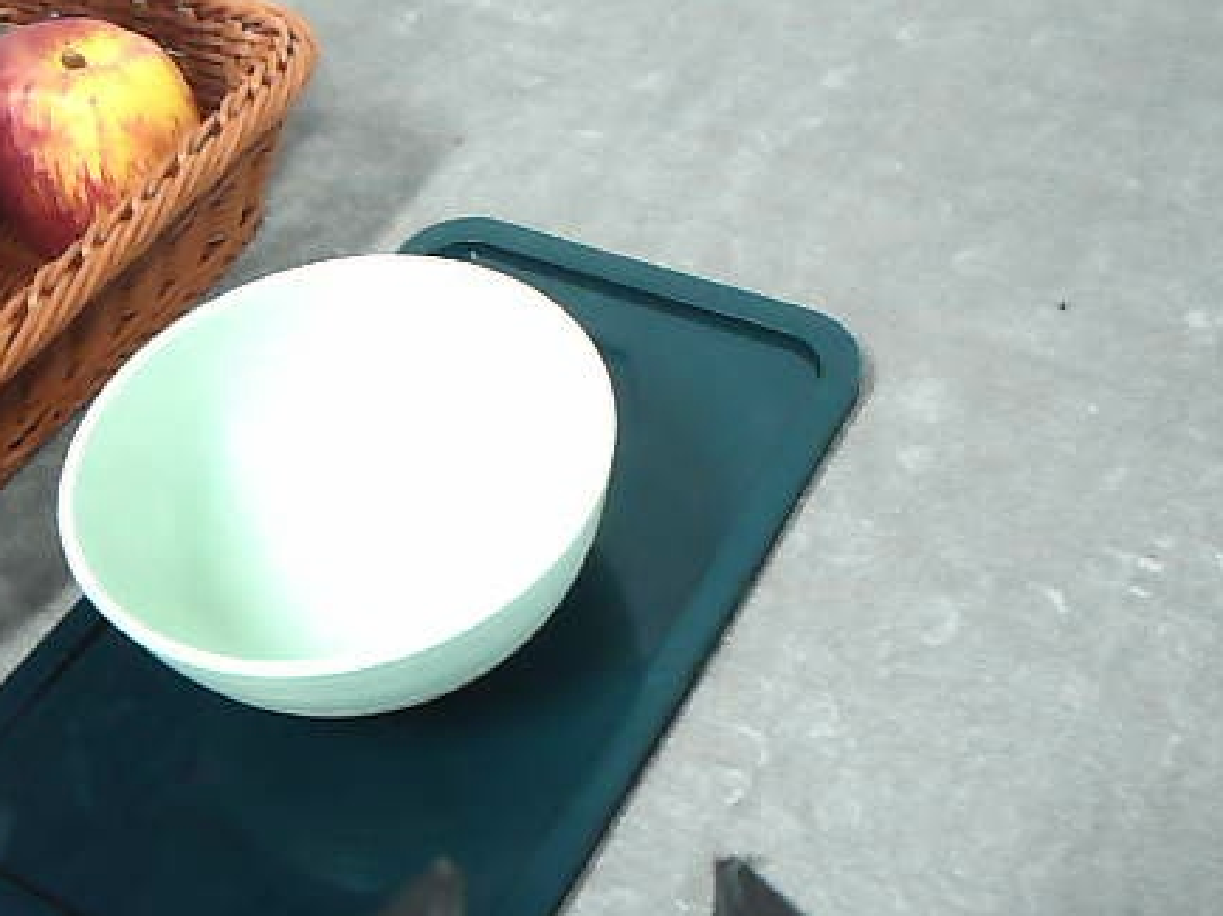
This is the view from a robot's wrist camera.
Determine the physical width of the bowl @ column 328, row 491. The bowl @ column 328, row 491 is roughly 0.130 m across.
